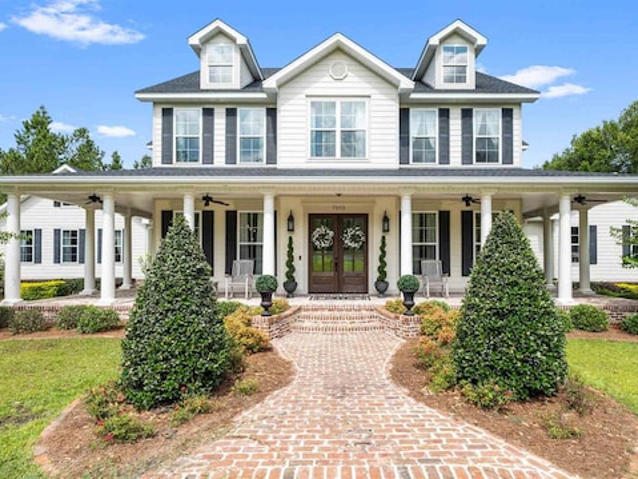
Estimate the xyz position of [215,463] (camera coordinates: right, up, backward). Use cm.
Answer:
(-86, -187, -337)

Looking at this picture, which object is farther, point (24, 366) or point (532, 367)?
point (24, 366)

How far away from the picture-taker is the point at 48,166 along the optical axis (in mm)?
29816

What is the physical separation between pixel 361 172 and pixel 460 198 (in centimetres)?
335

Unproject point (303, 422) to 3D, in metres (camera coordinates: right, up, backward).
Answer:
(-0.16, -1.91, -4.17)

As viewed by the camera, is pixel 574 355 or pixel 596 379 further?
pixel 574 355

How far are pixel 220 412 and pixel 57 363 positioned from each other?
437cm

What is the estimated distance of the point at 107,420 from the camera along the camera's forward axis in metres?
3.91

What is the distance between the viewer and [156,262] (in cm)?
495

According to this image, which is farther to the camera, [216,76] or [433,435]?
[216,76]

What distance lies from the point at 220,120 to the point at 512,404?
37.9ft

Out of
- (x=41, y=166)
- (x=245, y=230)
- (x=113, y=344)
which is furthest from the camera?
(x=41, y=166)

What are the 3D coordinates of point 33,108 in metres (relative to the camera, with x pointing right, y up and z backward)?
(-21.63, 9.97, -31.73)

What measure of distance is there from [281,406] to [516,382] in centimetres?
273

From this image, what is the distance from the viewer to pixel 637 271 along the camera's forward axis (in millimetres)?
18596

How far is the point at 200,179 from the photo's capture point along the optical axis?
10089 millimetres

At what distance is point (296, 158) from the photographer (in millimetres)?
12205

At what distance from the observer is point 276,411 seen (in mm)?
4480

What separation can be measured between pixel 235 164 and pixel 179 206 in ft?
7.51

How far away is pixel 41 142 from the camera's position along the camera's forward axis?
30930 millimetres

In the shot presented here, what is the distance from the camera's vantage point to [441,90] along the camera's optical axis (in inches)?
492

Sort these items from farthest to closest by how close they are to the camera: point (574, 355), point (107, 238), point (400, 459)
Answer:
1. point (107, 238)
2. point (574, 355)
3. point (400, 459)

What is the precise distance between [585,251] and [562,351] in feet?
32.0
